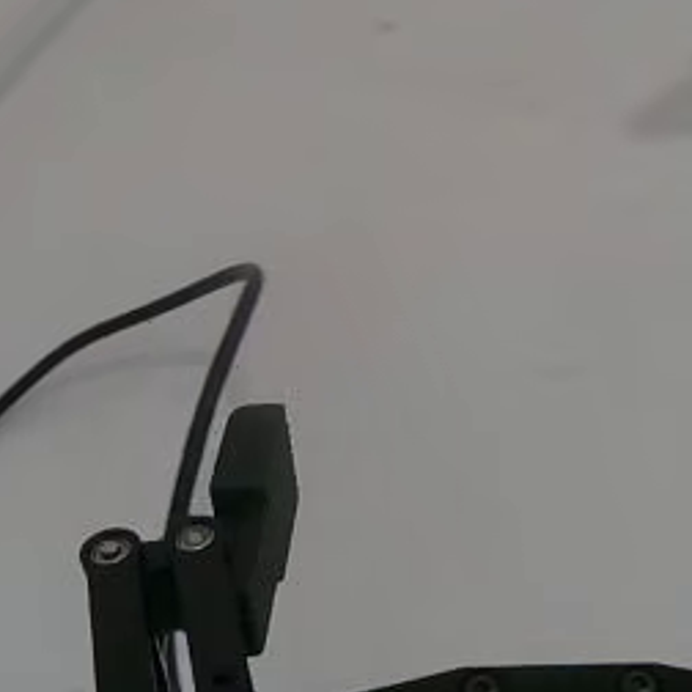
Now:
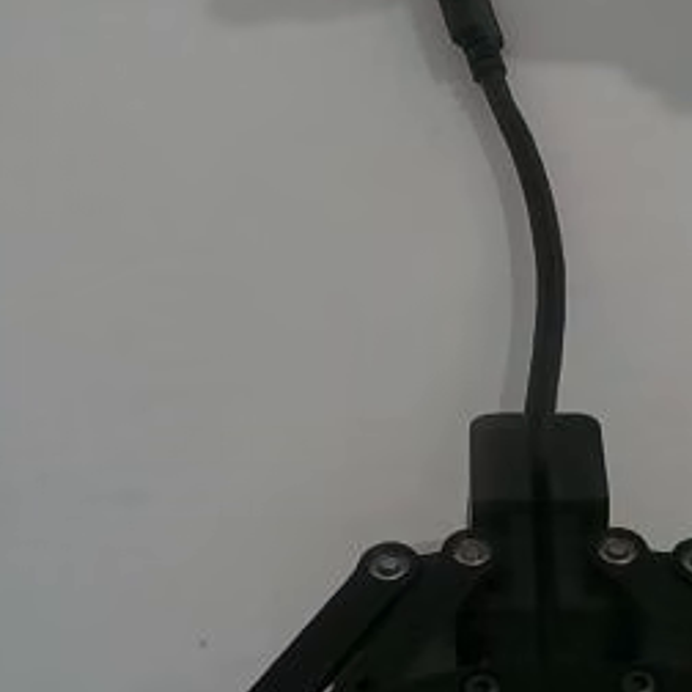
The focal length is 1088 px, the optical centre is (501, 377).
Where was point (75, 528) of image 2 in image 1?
[504, 451]
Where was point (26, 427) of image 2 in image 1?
[476, 386]
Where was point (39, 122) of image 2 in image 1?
[499, 196]
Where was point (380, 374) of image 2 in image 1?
out of view
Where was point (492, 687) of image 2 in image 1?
on the gripper
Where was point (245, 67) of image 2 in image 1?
[646, 167]
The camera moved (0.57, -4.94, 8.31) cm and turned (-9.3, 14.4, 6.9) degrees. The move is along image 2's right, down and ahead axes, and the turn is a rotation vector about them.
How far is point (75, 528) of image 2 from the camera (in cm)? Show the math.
In image 1: (504, 451)
Lens distortion: small
Without the rotation = (504, 451) rotated by (9.3, -14.4, -6.9) degrees = (223, 289)
Parallax in y = 289 − 528 = -239 px
Pixels from centre = 289 − 377 = -88 px
Depth = (focal length × move down − pixels from centre × move ahead) / parallax = (1088 × (-4.94) − (-88) × 8.31) / (-239) = (-5374.72 − (-731.28)) / (-239) = -4643.44 / (-239) = 19.4 cm
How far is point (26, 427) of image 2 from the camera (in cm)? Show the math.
In image 1: (476, 386)
Lens distortion: small
Without the rotation = (476, 386) rotated by (9.3, -14.4, -6.9) degrees = (183, 225)
Parallax in y = 225 − 427 = -202 px
Pixels from centre = 225 − 377 = -152 px
Depth = (focal length × move down − pixels from centre × move ahead) / parallax = (1088 × (-4.94) − (-152) × 8.31) / (-202) = (-5374.72 − (-1263.12)) / (-202) = -4111.6 / (-202) = 20.4 cm
